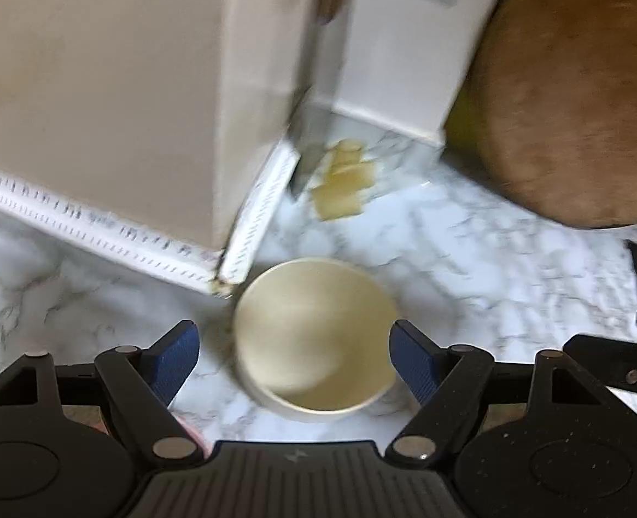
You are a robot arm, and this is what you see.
the point at x=453, y=127 z distance from camera (mm) = 483
the point at x=467, y=170 z distance from camera (mm) = 500
the point at x=545, y=216 z distance from camera (mm) = 476
the point at x=208, y=272 z distance from camera (mm) = 267
